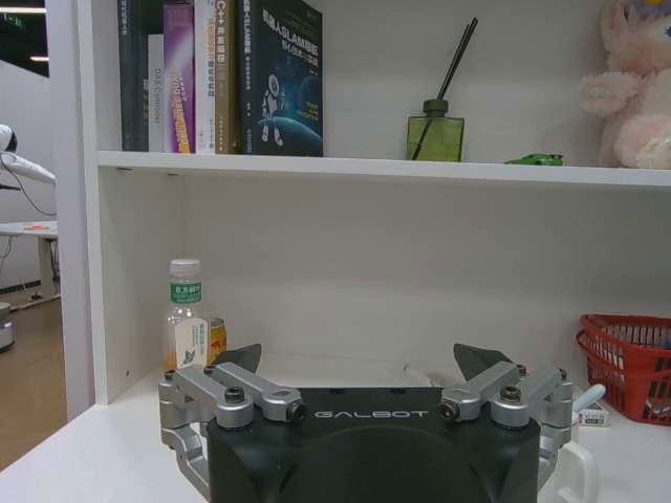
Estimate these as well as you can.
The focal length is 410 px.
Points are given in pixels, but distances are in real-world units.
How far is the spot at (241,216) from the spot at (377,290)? around 0.284 m
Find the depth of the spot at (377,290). around 0.754 m
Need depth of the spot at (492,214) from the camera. around 0.715 m
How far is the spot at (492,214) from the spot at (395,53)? around 0.319 m
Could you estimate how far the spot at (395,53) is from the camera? around 0.694 m
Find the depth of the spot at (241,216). around 0.759 m
